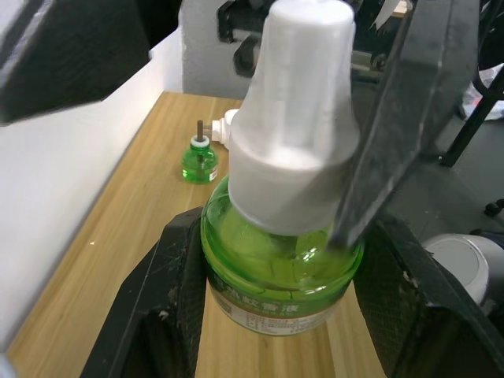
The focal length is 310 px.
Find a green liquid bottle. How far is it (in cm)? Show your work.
Position in the image: (279, 285)
Edges: (201, 234), (335, 303)
Apparent size = √((335 − 201)² + (303 − 234)²) = 151 px
Physical size ≈ 3.5 cm
Depth = focal length × physical size ÷ apparent size = 310 × 3.5 ÷ 151 = 7.2 cm
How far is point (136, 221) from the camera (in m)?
0.326
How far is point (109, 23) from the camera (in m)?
0.069
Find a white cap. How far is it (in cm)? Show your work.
Position in the image: (294, 141)
Edges: (235, 115), (353, 119)
Apparent size = √((353 − 235)² + (119 − 115)²) = 118 px
Physical size ≈ 2.2 cm
Depth = focal length × physical size ÷ apparent size = 310 × 2.2 ÷ 118 = 5.8 cm
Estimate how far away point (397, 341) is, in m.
0.063
